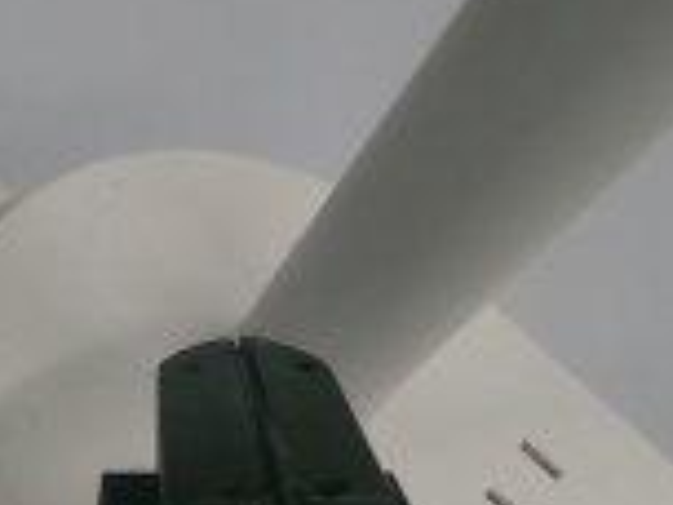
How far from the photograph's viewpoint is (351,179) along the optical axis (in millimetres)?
95

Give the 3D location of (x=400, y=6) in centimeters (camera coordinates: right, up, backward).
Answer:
(1.5, 6.5, -27.5)

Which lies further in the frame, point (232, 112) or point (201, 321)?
point (232, 112)

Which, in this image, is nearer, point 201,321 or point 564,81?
point 564,81

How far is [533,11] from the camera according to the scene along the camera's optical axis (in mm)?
74

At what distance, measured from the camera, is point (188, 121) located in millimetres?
216

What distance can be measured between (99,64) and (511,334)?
0.108m

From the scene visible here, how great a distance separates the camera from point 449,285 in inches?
3.66

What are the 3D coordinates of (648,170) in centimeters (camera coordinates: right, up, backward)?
(8.0, 2.0, -27.8)

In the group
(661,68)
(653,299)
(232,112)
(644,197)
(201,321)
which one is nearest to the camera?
(661,68)

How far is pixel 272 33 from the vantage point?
246 mm

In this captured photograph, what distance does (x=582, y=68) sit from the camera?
7.5 cm

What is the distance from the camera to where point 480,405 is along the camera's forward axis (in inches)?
6.33

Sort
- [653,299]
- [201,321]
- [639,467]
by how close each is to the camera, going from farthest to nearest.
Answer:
[653,299] → [639,467] → [201,321]

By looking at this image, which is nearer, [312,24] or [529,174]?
[529,174]

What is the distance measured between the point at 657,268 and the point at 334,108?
8.9 cm

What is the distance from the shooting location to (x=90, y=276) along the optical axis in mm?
141

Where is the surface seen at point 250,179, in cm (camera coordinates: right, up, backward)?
(-1.5, 1.2, -16.6)

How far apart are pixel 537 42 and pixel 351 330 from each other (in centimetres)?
3.7

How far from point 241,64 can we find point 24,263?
0.359 ft

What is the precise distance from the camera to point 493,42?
0.077 meters

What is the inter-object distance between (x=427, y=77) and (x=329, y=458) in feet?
0.107

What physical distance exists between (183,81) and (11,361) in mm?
110
